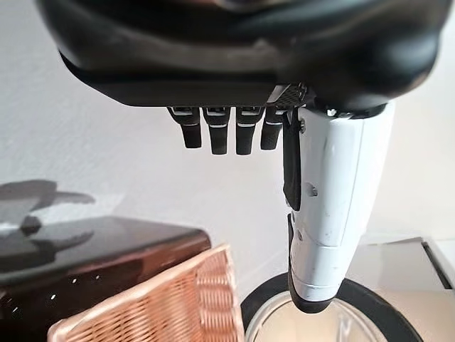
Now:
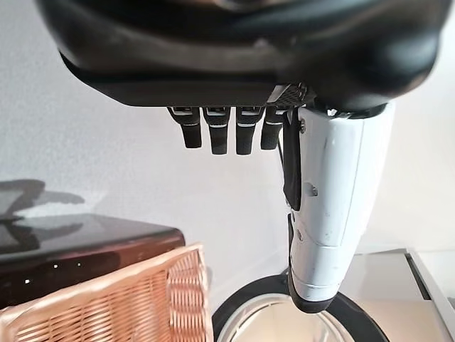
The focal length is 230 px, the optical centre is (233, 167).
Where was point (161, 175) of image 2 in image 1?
[175, 174]
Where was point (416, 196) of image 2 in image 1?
[432, 184]
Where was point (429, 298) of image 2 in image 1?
[450, 287]
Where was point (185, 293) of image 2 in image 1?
[215, 292]
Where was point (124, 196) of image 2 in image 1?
[141, 196]
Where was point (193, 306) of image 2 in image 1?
[222, 305]
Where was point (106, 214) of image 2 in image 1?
[125, 215]
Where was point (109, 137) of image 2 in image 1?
[124, 138]
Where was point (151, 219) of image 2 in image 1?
[168, 219]
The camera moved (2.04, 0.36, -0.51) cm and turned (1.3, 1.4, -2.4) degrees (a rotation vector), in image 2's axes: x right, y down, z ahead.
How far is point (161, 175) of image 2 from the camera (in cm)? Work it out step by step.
Match in image 1: (175, 174)
Lens distortion: small
Without the rotation = (175, 174) rotated by (-1.3, -1.4, 2.4) degrees = (169, 177)
Disparity in x = 169 - 161 = 8 px, too small to triangulate
Estimated depth ≈ 52.8 cm
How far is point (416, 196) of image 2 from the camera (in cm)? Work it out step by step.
Match in image 1: (432, 184)
Lens distortion: small
Without the rotation = (432, 184) rotated by (-1.3, -1.4, 2.4) degrees = (422, 197)
Disparity in x = 422 - 416 = 6 px, too small to triangulate
Estimated depth ≈ 94.2 cm
